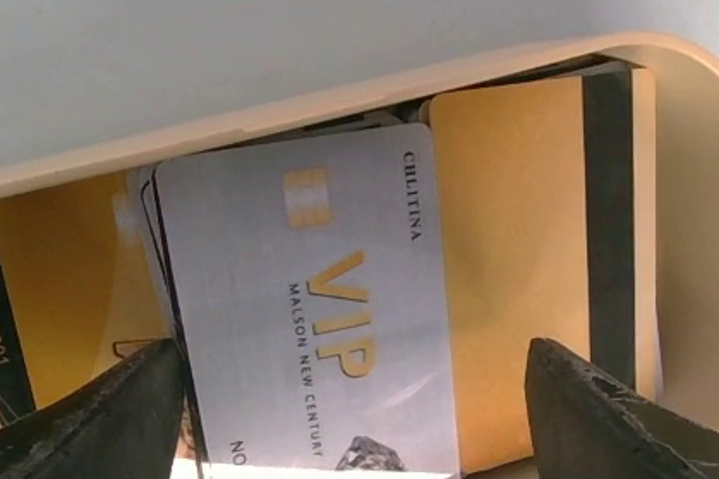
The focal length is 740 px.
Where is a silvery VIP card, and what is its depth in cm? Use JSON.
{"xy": [304, 241], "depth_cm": 14.4}
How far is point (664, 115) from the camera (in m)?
0.173
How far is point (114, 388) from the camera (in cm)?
11.4
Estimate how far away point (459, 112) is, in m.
0.148
